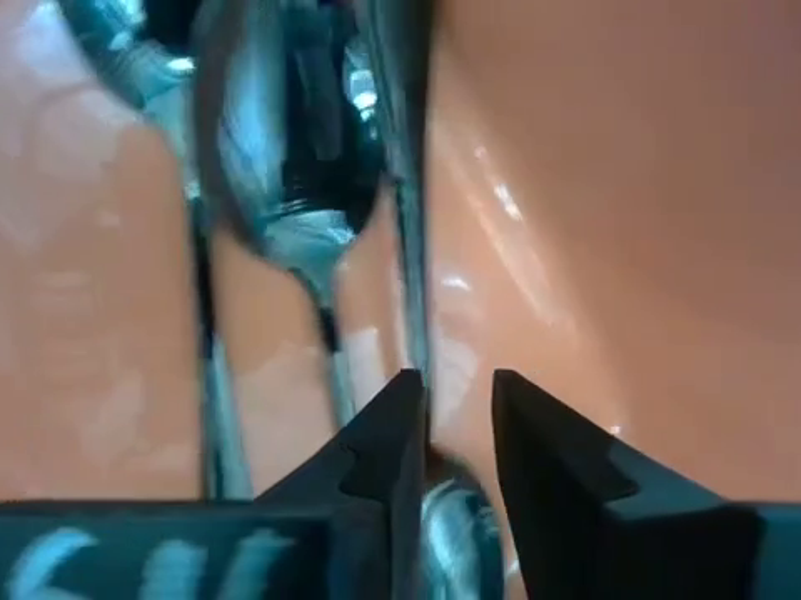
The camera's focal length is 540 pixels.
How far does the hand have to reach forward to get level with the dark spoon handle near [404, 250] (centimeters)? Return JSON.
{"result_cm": 4.6}
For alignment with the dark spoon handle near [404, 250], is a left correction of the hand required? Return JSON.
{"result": true}
